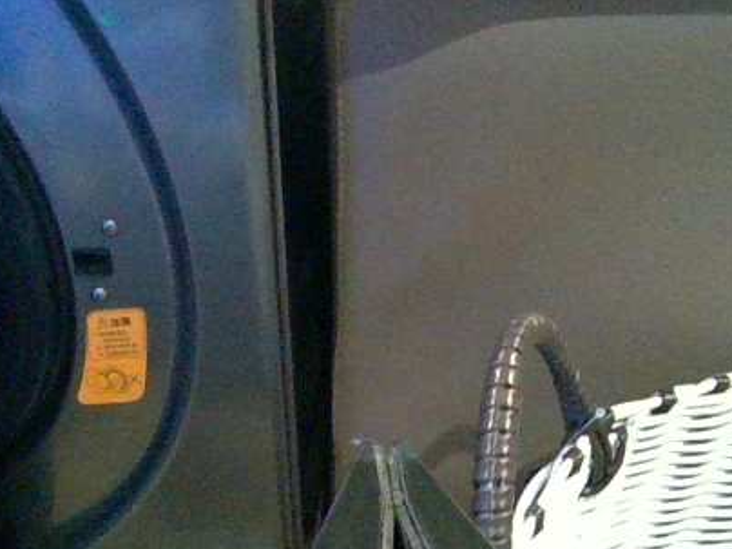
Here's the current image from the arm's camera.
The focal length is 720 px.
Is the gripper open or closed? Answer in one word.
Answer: Closed
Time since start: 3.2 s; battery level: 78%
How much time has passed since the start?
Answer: 3.2 seconds have passed since the start.
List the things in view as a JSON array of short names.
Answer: ["front-loading washer or dryer", "orange warning label", "grey appliance panel", "woven basket", "brown basket handle", "gripper fingers"]
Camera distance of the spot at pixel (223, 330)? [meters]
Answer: 0.360 metres
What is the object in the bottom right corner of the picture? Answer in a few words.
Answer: A white woven basket with a handle
